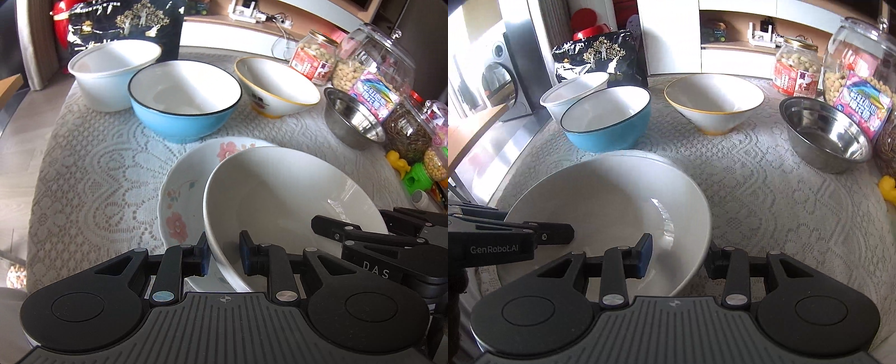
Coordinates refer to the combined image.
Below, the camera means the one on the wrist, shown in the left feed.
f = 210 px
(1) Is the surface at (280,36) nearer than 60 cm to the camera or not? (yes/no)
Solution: No.
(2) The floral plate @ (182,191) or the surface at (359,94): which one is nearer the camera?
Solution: The floral plate @ (182,191).
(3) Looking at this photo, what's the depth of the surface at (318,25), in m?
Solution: 1.583 m.
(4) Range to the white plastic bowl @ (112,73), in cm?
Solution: 20.6 cm.
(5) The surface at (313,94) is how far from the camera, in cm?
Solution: 32.2 cm.
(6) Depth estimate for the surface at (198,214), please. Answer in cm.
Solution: 21.0 cm.
